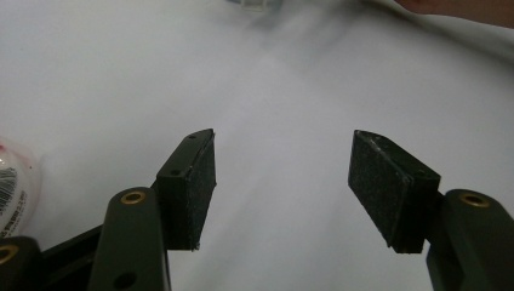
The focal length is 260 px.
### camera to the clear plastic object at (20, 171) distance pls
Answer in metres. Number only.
0.133

